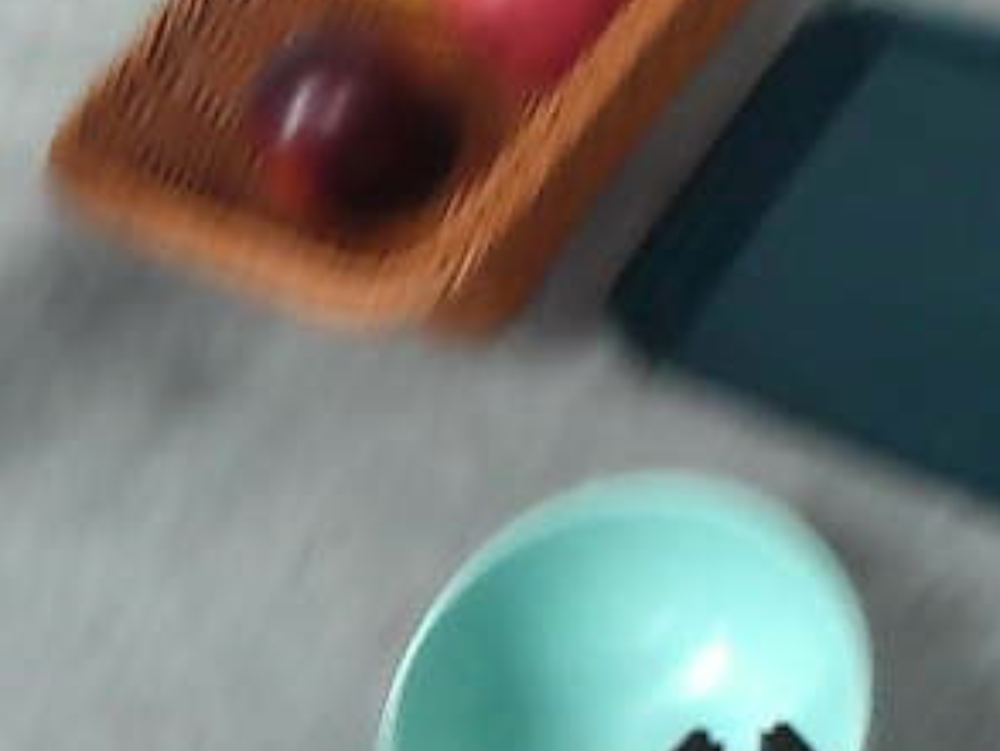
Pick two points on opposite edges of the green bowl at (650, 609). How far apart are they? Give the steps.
Real size ≈ 12.4 cm
Edge pixels: (379, 728), (869, 689)
Size in pixels = √((869 − 379)² + (728 − 689)²) = 492 px
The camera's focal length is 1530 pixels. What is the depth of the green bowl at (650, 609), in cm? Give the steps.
Distance = focal length × real size ÷ size in pixels = 1530 × 12.4 ÷ 492 = 38.6 cm
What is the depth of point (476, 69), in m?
0.557
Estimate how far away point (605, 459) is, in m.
0.465
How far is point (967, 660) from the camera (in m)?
0.397
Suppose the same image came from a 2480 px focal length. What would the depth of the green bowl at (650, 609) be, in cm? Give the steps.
Distance = focal length × real size ÷ size in pixels = 2480 × 12.4 ÷ 492 = 62.5 cm
